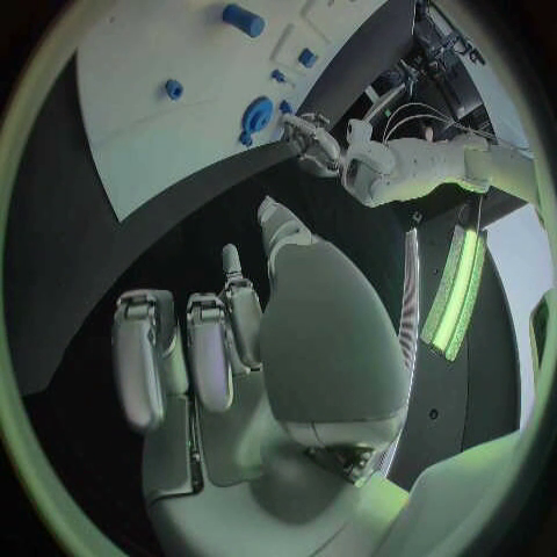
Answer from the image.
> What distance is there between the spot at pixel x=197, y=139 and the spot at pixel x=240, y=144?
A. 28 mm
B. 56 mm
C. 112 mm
C.
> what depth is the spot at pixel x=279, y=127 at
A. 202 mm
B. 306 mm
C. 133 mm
B.
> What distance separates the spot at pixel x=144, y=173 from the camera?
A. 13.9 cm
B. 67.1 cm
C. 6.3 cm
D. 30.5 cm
A.
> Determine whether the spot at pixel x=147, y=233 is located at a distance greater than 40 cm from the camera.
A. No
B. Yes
A.
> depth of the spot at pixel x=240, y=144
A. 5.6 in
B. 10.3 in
B.
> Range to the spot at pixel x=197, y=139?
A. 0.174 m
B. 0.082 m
A.
